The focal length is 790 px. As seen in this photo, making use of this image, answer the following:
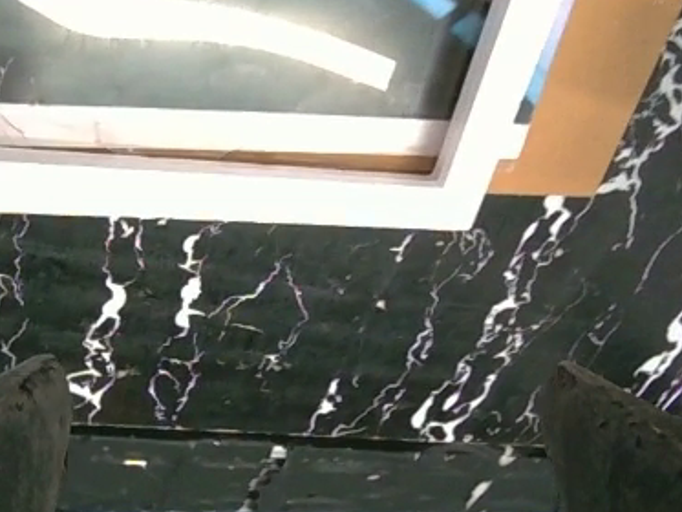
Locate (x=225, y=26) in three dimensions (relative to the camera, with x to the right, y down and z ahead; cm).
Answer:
(-4.1, -8.2, 28.4)

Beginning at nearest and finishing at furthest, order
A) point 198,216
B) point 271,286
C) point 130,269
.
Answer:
point 198,216 → point 130,269 → point 271,286

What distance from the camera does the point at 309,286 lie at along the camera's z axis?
377mm

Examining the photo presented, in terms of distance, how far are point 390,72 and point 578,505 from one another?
21.8 centimetres

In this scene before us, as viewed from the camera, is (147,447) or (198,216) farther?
(147,447)

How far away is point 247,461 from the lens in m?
0.444

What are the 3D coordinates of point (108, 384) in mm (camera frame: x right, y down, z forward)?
(-112, 62, 376)

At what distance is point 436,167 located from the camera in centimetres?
34.4

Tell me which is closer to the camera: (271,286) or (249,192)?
(249,192)

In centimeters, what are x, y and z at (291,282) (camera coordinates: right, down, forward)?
(-2.3, 1.3, 37.3)

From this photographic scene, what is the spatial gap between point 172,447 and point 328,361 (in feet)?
0.315

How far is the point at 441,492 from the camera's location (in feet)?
1.718

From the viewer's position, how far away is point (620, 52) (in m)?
0.343

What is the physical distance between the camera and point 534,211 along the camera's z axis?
0.393m

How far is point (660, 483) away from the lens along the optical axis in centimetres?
9.9

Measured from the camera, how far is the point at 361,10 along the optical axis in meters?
0.296

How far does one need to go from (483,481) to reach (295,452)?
0.494ft

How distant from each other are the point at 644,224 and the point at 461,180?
0.145m

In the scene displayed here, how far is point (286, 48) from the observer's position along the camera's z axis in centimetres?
29.6

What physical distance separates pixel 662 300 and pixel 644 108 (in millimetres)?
142

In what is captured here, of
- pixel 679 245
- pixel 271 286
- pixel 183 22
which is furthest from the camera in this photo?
pixel 679 245

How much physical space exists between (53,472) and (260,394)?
275 millimetres

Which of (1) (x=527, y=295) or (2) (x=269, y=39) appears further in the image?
(1) (x=527, y=295)
